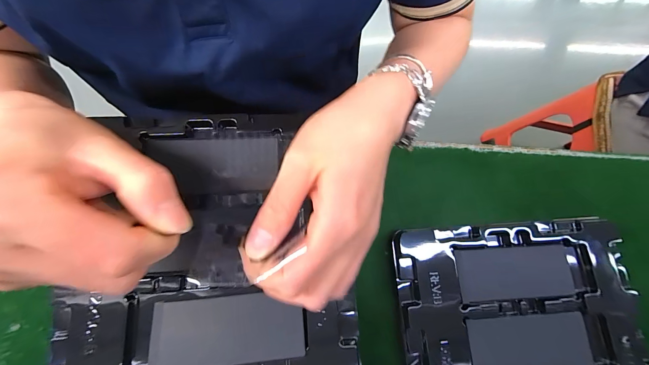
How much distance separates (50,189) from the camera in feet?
0.36

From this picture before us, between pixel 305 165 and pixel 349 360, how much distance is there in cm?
15.6

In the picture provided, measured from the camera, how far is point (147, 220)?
0.12m

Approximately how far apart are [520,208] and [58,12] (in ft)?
1.34

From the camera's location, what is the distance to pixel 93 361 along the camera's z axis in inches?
7.84

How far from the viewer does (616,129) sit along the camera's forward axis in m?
0.60

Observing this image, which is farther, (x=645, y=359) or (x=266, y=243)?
(x=645, y=359)

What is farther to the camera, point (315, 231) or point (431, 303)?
point (431, 303)

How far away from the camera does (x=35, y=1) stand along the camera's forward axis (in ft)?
0.55

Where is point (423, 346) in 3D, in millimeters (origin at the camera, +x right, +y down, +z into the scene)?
(87, 145, 255)

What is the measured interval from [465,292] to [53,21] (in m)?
0.37

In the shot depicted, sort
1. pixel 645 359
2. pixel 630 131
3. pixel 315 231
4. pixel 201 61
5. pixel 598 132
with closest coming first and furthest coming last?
pixel 315 231
pixel 201 61
pixel 645 359
pixel 630 131
pixel 598 132

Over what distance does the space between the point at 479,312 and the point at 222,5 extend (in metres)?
0.32

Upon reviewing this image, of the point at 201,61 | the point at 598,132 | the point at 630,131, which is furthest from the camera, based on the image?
the point at 598,132

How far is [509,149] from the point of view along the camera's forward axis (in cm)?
32.0

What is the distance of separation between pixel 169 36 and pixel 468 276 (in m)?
0.31

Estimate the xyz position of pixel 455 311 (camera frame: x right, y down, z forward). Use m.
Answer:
(0.119, 0.117, 0.263)

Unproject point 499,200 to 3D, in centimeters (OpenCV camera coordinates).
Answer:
(18.5, 1.9, 30.6)

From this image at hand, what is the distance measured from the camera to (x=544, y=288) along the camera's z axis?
26.9 centimetres

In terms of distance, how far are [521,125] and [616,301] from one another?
0.79 meters

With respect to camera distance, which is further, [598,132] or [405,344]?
[598,132]

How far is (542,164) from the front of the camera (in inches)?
12.67

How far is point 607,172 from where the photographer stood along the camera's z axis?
0.32 m
